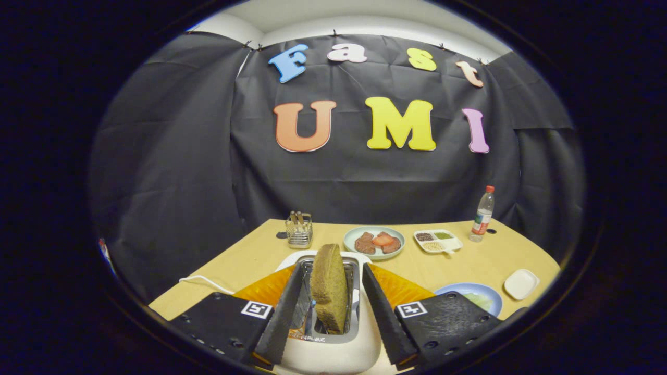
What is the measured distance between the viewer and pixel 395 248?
461 mm

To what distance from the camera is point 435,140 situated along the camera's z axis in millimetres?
730

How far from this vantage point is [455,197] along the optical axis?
0.761 metres

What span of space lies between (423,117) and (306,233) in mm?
832

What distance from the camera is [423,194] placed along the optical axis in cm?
76.9

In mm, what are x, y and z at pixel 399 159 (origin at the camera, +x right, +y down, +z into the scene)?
(296, -173, 759)

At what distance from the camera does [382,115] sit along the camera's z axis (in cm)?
73.4

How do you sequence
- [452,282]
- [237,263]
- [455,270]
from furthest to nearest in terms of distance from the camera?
[237,263], [455,270], [452,282]

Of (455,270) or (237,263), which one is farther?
(237,263)

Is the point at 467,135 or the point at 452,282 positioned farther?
the point at 467,135

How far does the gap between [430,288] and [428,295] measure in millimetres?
325

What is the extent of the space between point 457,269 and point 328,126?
83.6 cm

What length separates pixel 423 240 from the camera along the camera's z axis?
0.502m

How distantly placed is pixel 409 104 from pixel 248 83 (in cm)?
89.6

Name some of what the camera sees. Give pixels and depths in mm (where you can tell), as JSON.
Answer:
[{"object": "pale green plate", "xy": [374, 243], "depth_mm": 510}, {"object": "tan table", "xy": [250, 258], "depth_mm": 418}, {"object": "white toaster", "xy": [333, 349]}, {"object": "white divided tray", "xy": [437, 240], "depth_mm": 484}, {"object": "small white dish", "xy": [520, 284]}, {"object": "wire holder", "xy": [299, 232]}]

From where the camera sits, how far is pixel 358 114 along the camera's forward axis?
0.739 metres

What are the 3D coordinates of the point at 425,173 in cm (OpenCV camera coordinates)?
(43.3, -9.9, 75.5)

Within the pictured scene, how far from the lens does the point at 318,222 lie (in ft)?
2.676
